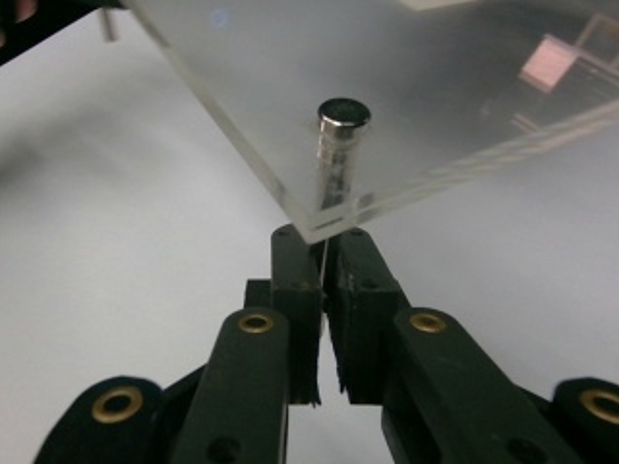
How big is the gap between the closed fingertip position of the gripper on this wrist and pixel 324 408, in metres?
0.058

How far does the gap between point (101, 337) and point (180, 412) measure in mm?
132

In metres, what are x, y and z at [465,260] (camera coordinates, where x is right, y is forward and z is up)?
(0.058, 0.163, -0.011)

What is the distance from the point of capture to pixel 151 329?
170 millimetres

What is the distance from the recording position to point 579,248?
0.513ft

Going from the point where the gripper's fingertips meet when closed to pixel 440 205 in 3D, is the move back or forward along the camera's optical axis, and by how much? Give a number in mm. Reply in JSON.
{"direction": "forward", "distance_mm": 70}

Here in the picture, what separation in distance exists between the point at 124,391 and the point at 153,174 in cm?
19.9

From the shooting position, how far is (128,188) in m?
0.234

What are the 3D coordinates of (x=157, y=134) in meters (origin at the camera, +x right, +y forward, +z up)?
(-0.098, 0.264, 0.063)

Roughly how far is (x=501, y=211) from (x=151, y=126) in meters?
0.215

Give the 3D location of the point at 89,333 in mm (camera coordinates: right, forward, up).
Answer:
(-95, 175, -44)

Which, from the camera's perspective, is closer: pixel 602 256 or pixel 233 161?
pixel 602 256

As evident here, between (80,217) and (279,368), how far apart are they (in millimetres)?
209

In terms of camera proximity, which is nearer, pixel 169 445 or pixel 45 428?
pixel 169 445

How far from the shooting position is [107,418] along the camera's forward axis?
0.170 ft

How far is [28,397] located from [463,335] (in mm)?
173

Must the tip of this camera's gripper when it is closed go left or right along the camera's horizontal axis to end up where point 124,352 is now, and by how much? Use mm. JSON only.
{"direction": "left", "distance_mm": 76}

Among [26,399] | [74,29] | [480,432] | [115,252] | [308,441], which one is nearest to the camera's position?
[480,432]

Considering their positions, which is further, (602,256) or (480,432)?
(602,256)

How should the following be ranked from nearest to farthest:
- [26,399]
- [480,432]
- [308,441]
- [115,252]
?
1. [480,432]
2. [308,441]
3. [26,399]
4. [115,252]

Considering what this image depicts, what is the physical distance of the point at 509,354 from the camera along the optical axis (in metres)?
0.138

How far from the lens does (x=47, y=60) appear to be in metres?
0.397

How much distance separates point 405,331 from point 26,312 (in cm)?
19.4

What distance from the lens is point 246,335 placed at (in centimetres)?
6.7

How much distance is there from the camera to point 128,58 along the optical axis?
35.2cm

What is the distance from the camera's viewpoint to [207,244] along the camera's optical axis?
0.193 meters

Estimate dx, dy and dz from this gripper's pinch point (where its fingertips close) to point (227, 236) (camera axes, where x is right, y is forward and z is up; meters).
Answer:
(-0.039, 0.081, 0.004)
